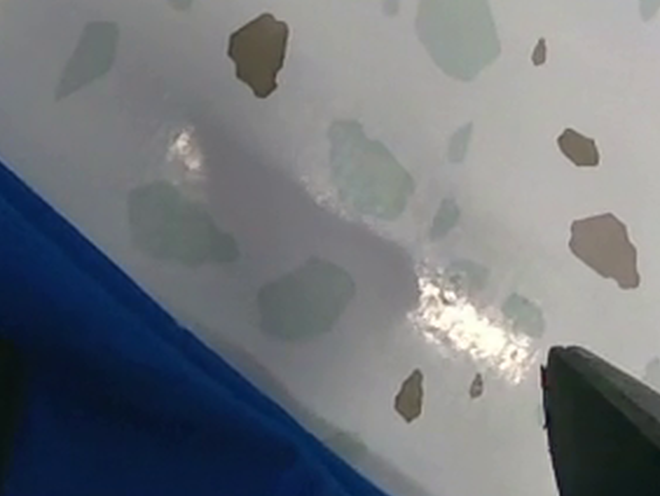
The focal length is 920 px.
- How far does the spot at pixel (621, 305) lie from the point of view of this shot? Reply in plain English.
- Looks like 7.4 in.
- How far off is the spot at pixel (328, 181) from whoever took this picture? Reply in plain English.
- Close to 6.5 in.
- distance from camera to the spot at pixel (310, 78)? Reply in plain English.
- Depth: 6.3 in.
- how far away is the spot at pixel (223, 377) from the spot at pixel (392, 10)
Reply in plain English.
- Approximately 2.8 in.
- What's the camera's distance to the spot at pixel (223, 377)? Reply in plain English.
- Maybe 6.4 in.
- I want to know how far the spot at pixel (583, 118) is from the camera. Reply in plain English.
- I'd say 7.0 in.
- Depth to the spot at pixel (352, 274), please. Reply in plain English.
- Depth: 6.7 in.
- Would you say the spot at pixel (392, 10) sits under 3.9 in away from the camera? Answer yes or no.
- No
